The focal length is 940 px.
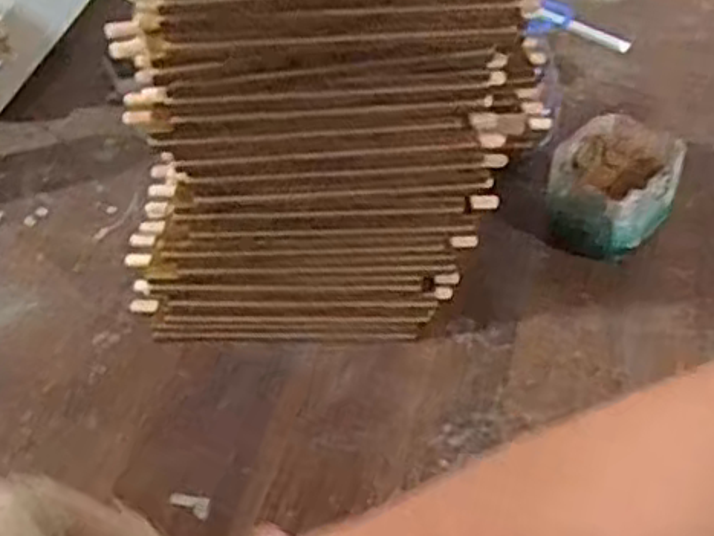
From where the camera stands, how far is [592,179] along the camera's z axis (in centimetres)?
70.6

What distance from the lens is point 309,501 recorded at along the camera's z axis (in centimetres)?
54.8

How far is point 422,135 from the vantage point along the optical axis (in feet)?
1.751

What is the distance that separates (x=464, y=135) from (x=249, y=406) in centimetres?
21.3

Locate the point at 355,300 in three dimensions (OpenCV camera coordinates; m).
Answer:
(-0.001, 0.021, 0.617)

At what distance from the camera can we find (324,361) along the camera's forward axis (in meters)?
0.627

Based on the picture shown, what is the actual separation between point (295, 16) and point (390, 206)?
158 millimetres

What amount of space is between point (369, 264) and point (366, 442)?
4.30 inches

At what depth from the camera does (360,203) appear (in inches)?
22.16

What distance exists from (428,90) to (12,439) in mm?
330

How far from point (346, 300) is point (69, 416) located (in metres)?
0.189

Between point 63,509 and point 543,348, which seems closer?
point 63,509

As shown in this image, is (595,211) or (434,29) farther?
(595,211)

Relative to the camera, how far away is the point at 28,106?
942 millimetres

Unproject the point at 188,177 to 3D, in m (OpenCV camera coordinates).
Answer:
(-0.098, -0.053, 0.546)

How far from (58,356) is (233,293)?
4.91 inches

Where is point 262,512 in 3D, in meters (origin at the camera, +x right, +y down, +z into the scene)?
(-0.054, 0.139, 0.545)

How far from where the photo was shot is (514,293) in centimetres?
66.0

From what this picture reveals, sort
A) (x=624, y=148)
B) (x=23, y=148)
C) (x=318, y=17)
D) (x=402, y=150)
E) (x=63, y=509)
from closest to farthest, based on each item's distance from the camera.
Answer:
(x=63, y=509), (x=318, y=17), (x=402, y=150), (x=624, y=148), (x=23, y=148)

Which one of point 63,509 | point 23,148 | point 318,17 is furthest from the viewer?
point 23,148

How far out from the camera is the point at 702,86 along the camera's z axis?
2.855ft

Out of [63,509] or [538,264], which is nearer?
[63,509]

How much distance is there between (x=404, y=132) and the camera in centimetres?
52.8
